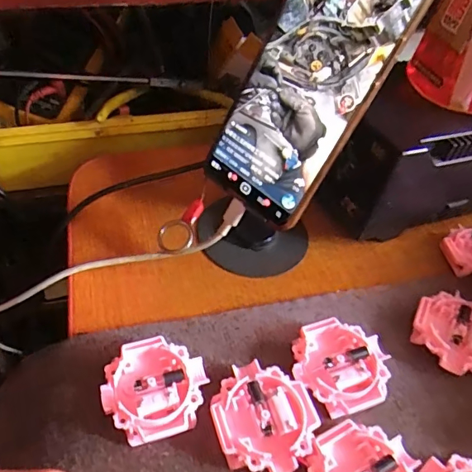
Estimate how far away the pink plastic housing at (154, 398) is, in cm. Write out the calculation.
Edges: (154, 336), (154, 441)
Actual size: about 5.7 cm
Size in the image = 441 - 336 = 105 px
Focal length: about 470 px
Distance from the camera = focal length * actual size / size in the image = 470 * 5.7 / 105 = 25.5 cm
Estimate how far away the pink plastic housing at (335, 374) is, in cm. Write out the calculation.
Edges: (335, 318), (335, 419)
Actual size: about 5.9 cm
Size in the image = 419 - 318 = 101 px
Distance from the camera = focal length * actual size / size in the image = 470 * 5.9 / 101 = 27.5 cm
